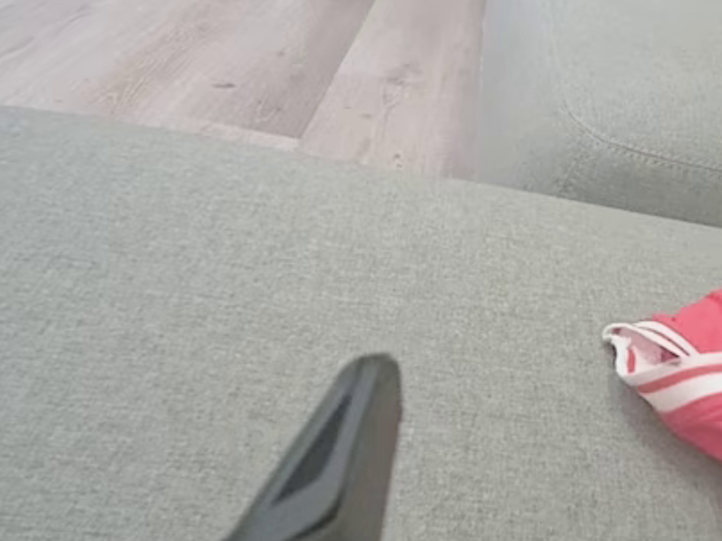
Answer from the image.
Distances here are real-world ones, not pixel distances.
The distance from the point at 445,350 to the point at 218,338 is 3.0 inches.
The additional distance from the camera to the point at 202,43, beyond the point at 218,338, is 51.6 inches.
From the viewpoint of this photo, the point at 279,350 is 12.1 inches away.
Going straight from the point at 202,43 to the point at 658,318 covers 55.4 inches.
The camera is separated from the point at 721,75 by 28.4 inches.
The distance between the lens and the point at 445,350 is 12.4 inches.
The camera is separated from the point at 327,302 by 13.2 inches.
